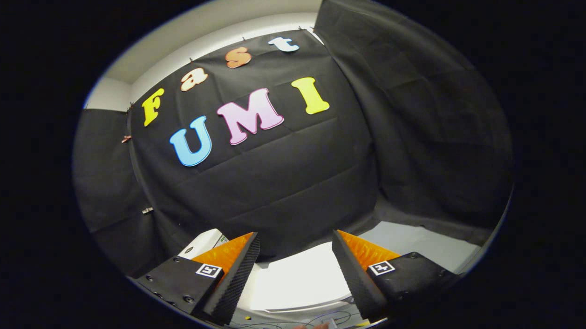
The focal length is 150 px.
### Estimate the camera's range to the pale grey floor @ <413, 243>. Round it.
0.55 m

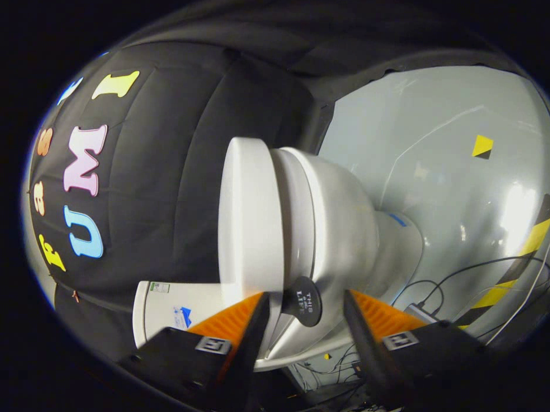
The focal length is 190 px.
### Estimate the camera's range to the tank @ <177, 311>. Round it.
0.38 m

